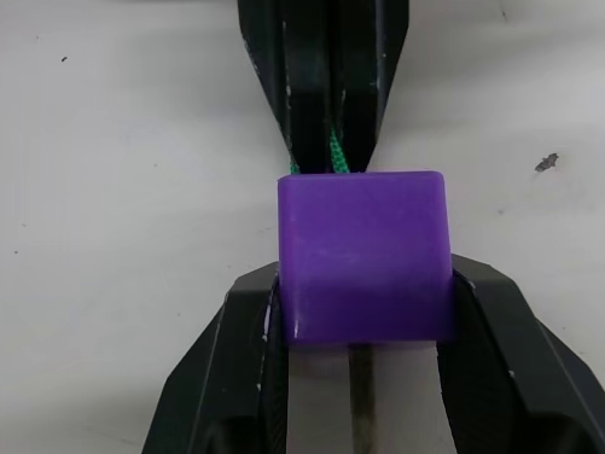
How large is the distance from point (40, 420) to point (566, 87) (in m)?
0.147

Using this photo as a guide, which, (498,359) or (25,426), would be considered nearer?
(498,359)

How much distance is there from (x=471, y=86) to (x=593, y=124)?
3.3 cm

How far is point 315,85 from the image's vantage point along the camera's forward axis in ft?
0.281

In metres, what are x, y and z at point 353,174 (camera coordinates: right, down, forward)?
(0.009, -0.009, 0.084)

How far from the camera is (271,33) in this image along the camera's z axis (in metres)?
0.088

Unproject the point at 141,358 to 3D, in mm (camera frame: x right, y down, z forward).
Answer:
(-33, 27, 98)

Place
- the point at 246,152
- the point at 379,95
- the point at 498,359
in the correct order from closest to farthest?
the point at 498,359 < the point at 379,95 < the point at 246,152

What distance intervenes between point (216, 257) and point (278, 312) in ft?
0.107

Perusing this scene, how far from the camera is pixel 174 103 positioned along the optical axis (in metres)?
0.118

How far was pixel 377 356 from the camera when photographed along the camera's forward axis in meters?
0.093

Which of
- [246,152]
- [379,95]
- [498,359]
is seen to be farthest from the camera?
[246,152]

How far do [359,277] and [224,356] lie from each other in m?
0.026

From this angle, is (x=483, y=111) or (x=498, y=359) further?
(x=483, y=111)

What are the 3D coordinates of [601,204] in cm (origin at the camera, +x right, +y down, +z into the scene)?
(7.3, -0.5, 11.3)

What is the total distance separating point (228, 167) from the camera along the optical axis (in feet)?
0.370

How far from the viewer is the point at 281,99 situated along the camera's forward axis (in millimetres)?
89

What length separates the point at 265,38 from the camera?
0.291ft

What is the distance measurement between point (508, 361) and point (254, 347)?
0.034 m

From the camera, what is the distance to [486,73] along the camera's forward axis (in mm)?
123

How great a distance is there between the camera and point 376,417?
0.291 feet

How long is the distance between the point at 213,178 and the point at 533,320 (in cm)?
7.5

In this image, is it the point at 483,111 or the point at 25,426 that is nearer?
the point at 25,426
